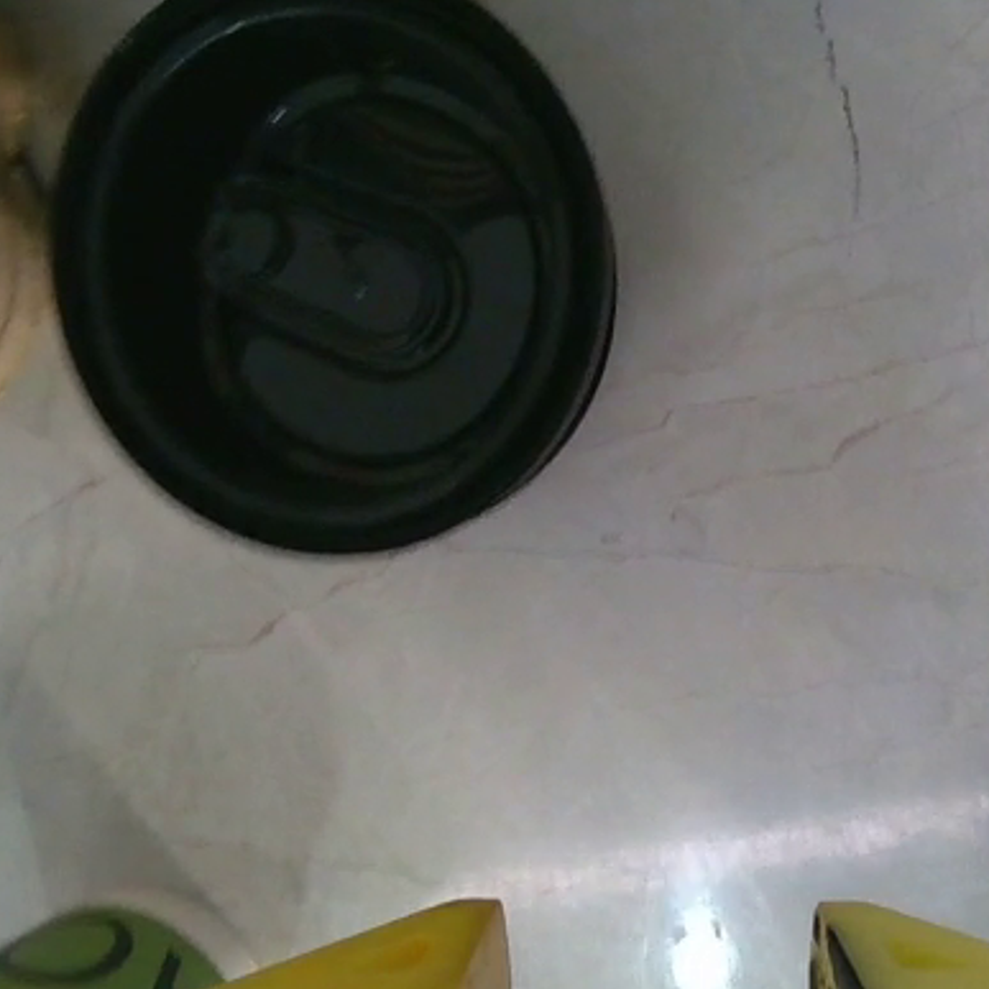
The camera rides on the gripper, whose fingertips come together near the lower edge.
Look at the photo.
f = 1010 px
Q: In camera terms, does the TCP go up or down to point at the black lid?
A: up
Q: How far forward of the tool tip is the black lid, along the tool axis? I need it in centimeters. Round it.
A: 12
Q: How big is the sideways gap from the hand to the black lid, and which way? I need it in centimeters. Round it. Use signs: + is right.
A: -6
